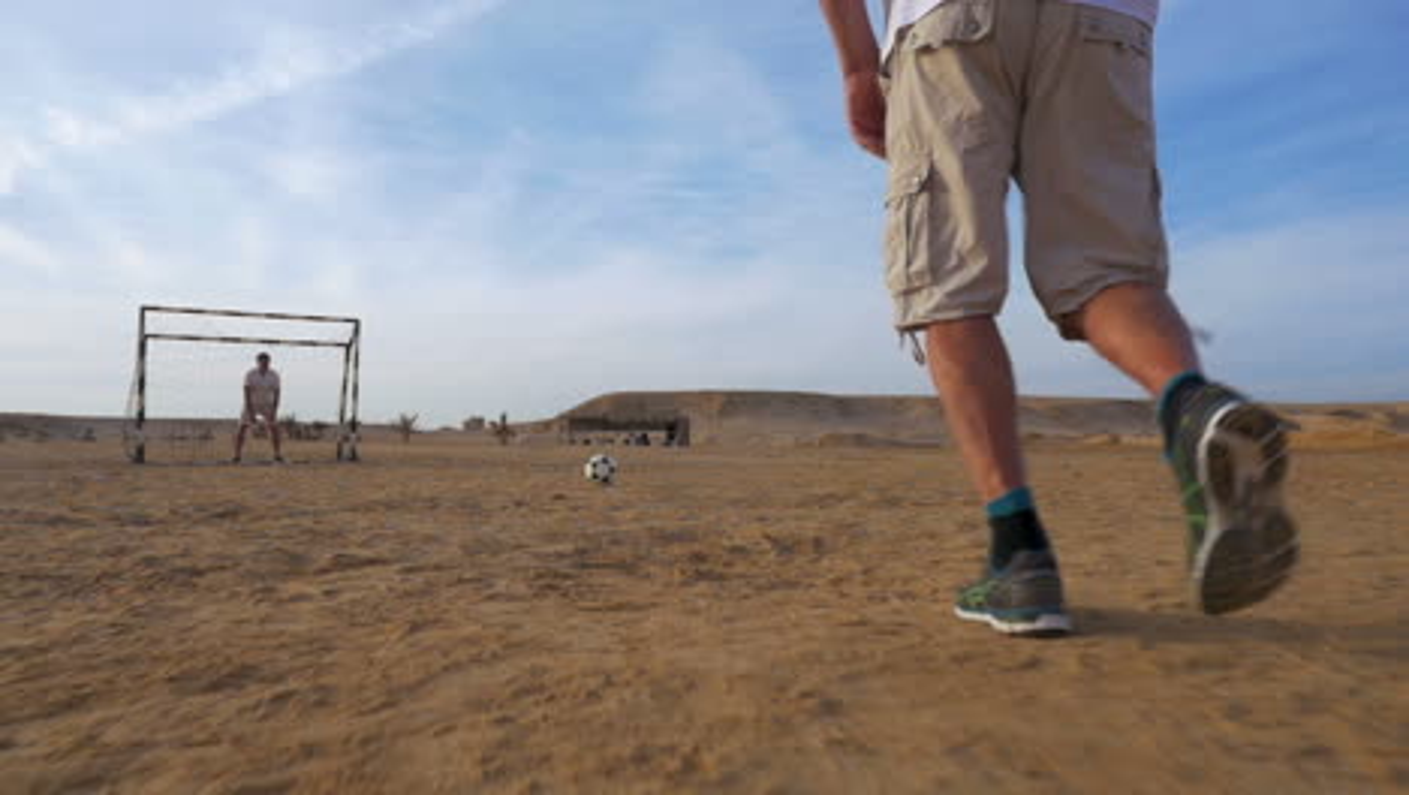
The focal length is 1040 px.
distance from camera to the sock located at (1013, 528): 1.59 m
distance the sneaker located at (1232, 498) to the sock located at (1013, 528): 0.35 m
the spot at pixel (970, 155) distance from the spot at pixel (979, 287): 0.21 m
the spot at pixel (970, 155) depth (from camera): 1.65 m
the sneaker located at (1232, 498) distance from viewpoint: 1.30 m
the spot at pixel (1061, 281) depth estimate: 1.62 m
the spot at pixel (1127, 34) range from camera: 1.65 m
